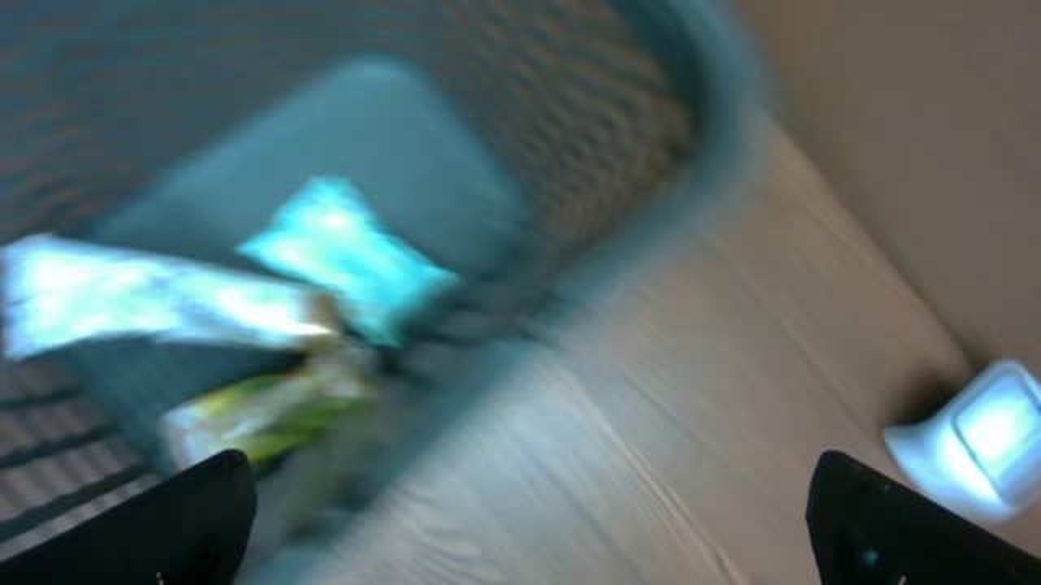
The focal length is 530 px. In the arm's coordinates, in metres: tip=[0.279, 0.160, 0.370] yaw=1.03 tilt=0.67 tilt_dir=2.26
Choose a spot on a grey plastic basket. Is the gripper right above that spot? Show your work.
Grey plastic basket: at (529, 122)
Spot straight below the gripper: (437, 424)
Error right in the image ≈ 0.070 m
Error up in the image ≈ 0.203 m
Image right, in the arm's axes = (cos(yaw), sin(yaw)) = (cos(1.03), sin(1.03)) = (0.515, 0.857)
Image up, in the arm's axes = (-sin(yaw), cos(yaw)) = (-0.857, 0.515)
Move = error right × image right + error up × image up = 0.070 × (0.515, 0.857) + 0.203 × (-0.857, 0.515) = (-0.138, 0.165) m
New position = tip + move = (0.279, 0.160) + (-0.138, 0.165) = (0.141, 0.325) m
Length of the move = √((-0.138)² + 0.165²) = 0.215 m
Lined up (within 0.02 m)? 0.215 ≥ 0.02, so no
